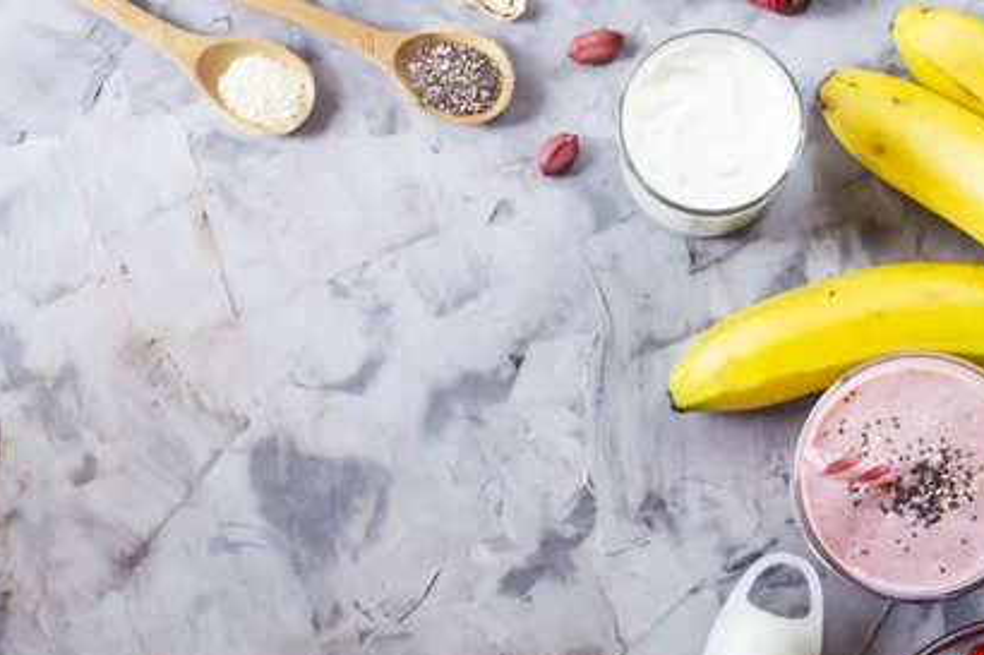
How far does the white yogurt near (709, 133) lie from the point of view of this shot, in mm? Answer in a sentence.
The image puts the white yogurt near (709, 133) at a depth of 743mm.
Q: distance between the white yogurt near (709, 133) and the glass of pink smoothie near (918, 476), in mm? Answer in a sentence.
The direct distance between the white yogurt near (709, 133) and the glass of pink smoothie near (918, 476) works out to 136mm.
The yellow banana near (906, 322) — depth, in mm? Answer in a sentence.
The image puts the yellow banana near (906, 322) at a depth of 729mm.
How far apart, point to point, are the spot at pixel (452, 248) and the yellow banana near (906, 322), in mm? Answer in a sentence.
The spot at pixel (452, 248) and the yellow banana near (906, 322) are 160mm apart.
